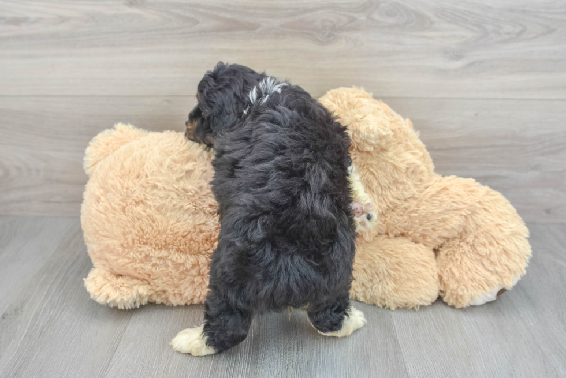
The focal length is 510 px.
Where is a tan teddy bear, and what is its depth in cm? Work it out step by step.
Location: (389, 261)
Edge pixels: (84, 209), (524, 227)
Size in the image = sqrt((524 - 84)^2 + (227 - 209)^2) = 440 px
True size: about 56.0 cm
Distance from the camera = focal length * true size / size in the image = 510 * 56.0 / 440 = 64.9 cm
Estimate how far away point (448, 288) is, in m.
0.657
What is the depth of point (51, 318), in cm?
65.2
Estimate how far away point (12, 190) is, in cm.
83.9
